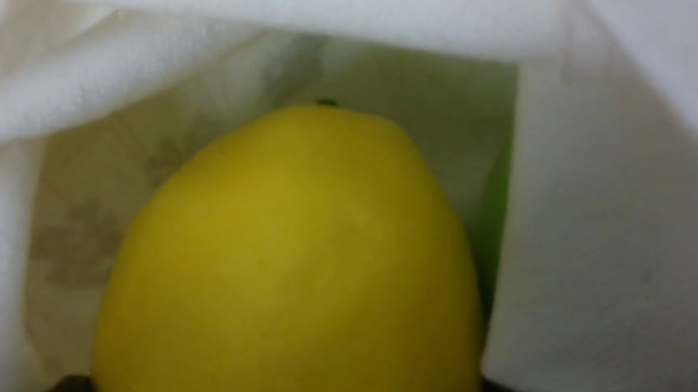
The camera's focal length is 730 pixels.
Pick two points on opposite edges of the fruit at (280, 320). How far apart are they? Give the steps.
Actual size ~ 5.8 cm
Endpoints: (99, 320), (482, 320)
Size in pixels = 482 - 99 = 383 px
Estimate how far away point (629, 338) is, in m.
0.100
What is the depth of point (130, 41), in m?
0.105
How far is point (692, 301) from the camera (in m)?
0.099
